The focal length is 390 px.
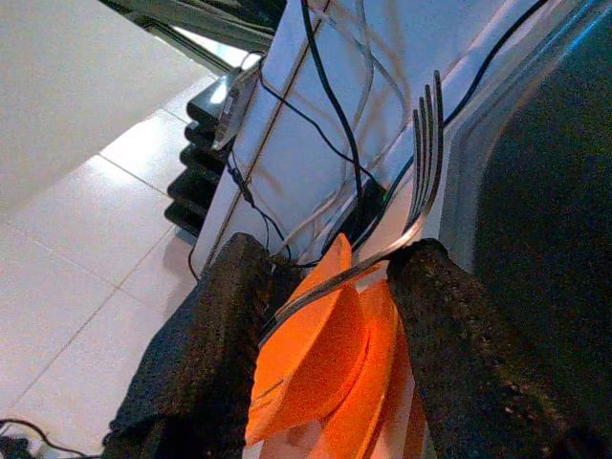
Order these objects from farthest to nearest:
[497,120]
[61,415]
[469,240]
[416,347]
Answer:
[61,415] > [497,120] > [469,240] > [416,347]

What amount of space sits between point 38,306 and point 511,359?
2.990 ft

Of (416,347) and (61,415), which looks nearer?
(416,347)

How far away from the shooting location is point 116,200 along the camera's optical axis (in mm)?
937

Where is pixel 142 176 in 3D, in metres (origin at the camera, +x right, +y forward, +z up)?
(-0.426, 0.998, 0.125)

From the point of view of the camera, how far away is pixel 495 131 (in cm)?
33.6

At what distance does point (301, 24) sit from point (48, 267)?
733 mm

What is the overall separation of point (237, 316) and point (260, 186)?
58.2 cm

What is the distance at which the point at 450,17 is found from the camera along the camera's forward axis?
392 millimetres

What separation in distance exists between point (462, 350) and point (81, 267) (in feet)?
3.028

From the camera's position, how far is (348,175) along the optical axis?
554 mm

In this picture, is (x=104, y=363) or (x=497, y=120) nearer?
(x=497, y=120)

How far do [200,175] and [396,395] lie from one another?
2.067ft

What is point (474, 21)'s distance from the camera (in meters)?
0.388

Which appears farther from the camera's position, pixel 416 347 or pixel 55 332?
pixel 55 332

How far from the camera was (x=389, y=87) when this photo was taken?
0.456 m

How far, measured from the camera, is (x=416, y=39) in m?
0.414

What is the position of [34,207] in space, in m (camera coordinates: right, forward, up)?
(-0.613, 0.858, 0.036)

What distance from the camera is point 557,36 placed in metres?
0.310

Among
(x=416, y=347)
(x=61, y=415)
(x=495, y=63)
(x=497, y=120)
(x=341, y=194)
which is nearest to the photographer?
(x=416, y=347)

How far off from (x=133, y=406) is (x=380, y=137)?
492 millimetres

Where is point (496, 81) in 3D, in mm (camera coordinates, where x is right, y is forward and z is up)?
(193, 380, 143)

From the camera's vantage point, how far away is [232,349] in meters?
0.067
